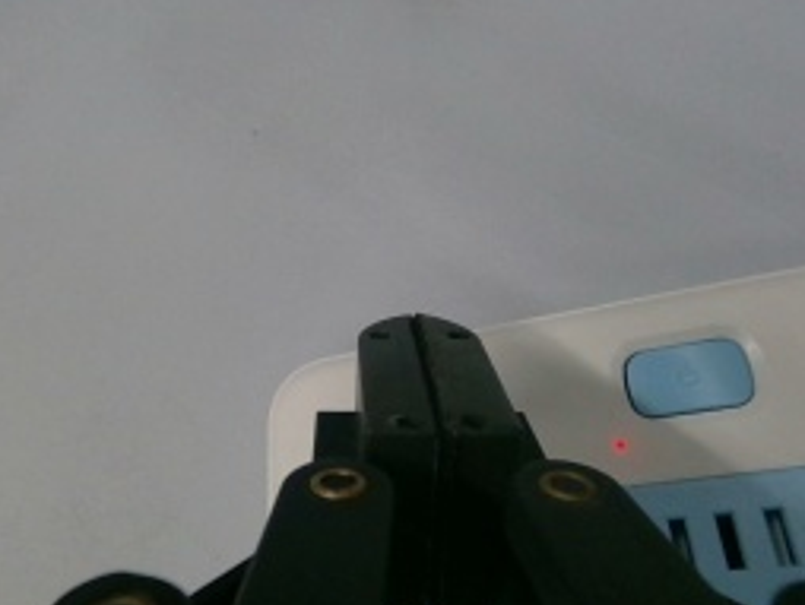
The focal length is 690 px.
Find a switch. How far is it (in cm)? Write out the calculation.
Pixel: (689, 378)
Endpoints: (684, 346), (693, 412)
Size in pixels = √((693 - 684)² + (412 - 346)²) = 67 px
Actual size ≈ 1.1 cm
Depth = focal length × actual size / size in pixels = 690 × 1.1 / 67 = 11.3 cm
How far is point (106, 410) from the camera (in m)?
0.186
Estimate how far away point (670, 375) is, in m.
0.109
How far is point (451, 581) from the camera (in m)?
0.078
